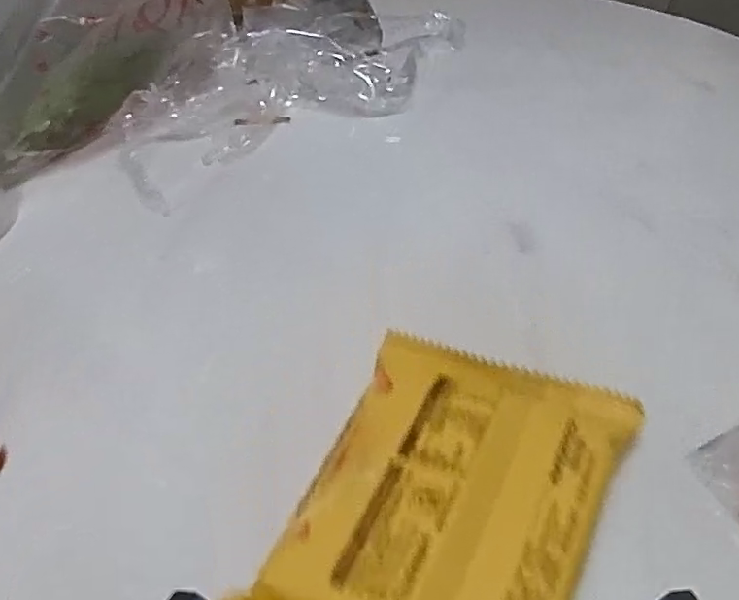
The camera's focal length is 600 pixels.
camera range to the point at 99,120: 381 millimetres
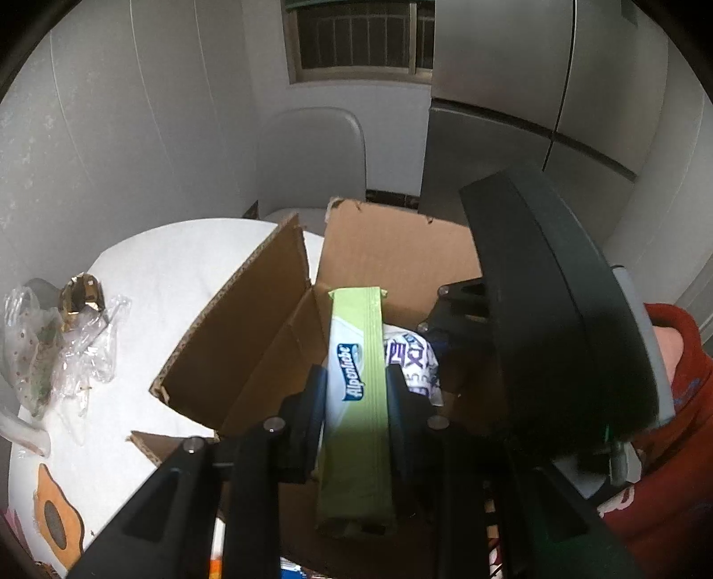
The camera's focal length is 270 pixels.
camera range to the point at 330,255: 202 millimetres
